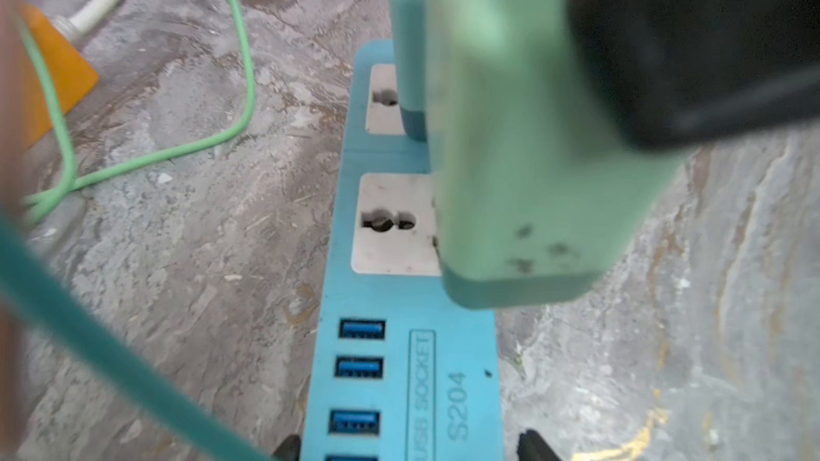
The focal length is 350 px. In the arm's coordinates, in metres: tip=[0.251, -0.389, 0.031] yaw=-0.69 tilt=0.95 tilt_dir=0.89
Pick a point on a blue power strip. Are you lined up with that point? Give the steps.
Blue power strip: pixel (402, 393)
Where the gripper would land if lowered straight down: (412, 445)
Gap right in the picture ≈ -0.002 m
Gap up in the picture ≈ 0.010 m
Picture right, in the arm's axes = (cos(yaw), sin(yaw)) = (cos(-0.69), sin(-0.69)) = (0.771, -0.637)
Picture up, in the arm's axes = (-sin(yaw), cos(yaw)) = (0.637, 0.771)
Move = gap right × picture right + gap up × picture up = -0.002 × (0.771, -0.637) + 0.010 × (0.637, 0.771) = (0.005, 0.009) m
Target = tip + move = (0.251, -0.389) + (0.005, 0.009) = (0.256, -0.380) m
Length of the move = √(0.005² + 0.009²) = 0.010 m
Lined up (within 0.02 m)? 0.010 < 0.02, so yes
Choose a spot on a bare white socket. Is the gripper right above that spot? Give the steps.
Bare white socket: pixel (388, 224)
Where the gripper would land if lowered straight down: (412, 445)
Gap right in the picture ≈ -0.007 m
Gap up in the picture ≈ 0.055 m
Picture right, in the arm's axes = (cos(yaw), sin(yaw)) = (cos(-0.69), sin(-0.69)) = (0.771, -0.637)
Picture up, in the arm's axes = (-sin(yaw), cos(yaw)) = (0.637, 0.771)
Move = gap right × picture right + gap up × picture up = -0.007 × (0.771, -0.637) + 0.055 × (0.637, 0.771) = (0.030, 0.047) m
Target = tip + move = (0.251, -0.389) + (0.030, 0.047) = (0.281, -0.342) m
Length of the move = √(0.030² + 0.047²) = 0.056 m
Lined up (within 0.02 m)? 0.056 ≥ 0.02, so no
